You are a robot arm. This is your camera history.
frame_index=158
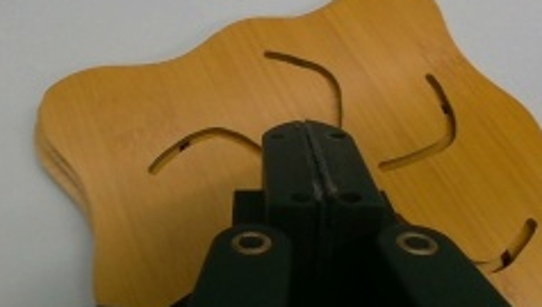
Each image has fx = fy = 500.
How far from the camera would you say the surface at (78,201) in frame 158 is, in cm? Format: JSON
{"answer_cm": 14.1}
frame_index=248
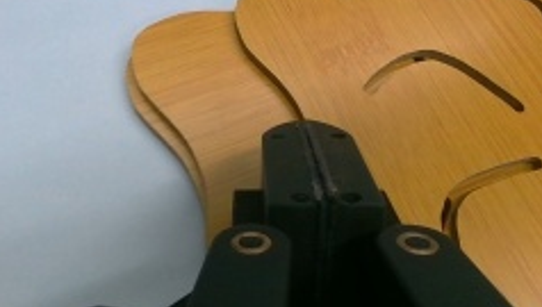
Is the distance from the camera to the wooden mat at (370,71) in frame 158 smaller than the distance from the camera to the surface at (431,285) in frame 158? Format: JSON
{"answer": false}
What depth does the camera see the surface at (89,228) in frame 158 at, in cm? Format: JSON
{"answer_cm": 14.0}
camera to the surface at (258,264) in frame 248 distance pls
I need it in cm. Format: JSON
{"answer_cm": 6.6}
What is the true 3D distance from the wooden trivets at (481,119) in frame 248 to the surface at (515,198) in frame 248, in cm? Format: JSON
{"answer_cm": 2.1}
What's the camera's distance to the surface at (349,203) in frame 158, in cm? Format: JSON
{"answer_cm": 7.8}
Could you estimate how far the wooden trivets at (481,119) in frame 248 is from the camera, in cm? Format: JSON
{"answer_cm": 12.5}
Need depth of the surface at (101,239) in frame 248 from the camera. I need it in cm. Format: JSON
{"answer_cm": 11.4}
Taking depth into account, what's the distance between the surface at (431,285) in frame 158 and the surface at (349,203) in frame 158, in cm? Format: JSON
{"answer_cm": 1.9}
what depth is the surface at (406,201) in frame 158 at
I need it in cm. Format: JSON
{"answer_cm": 14.1}
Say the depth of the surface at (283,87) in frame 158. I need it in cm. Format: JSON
{"answer_cm": 15.5}
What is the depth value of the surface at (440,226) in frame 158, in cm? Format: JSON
{"answer_cm": 13.9}
